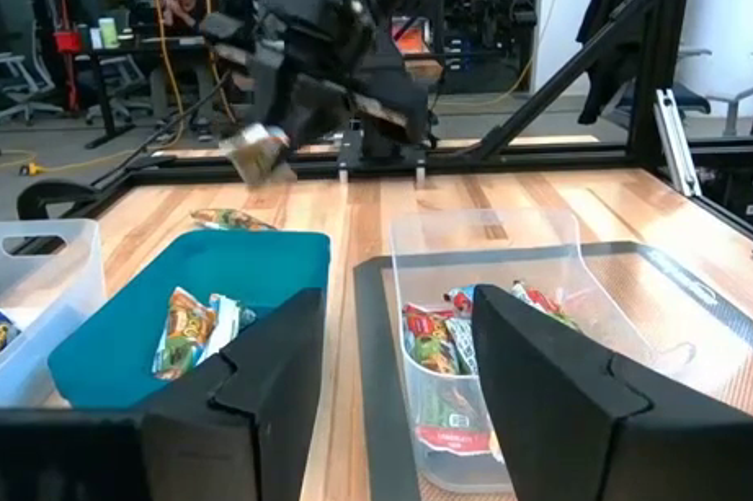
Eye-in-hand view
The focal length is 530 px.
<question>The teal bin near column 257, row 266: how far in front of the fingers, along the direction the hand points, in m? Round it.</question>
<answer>Approximately 0.30 metres</answer>
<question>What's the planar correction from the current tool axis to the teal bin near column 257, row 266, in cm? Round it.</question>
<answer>Left 9 centimetres, then down 13 centimetres</answer>
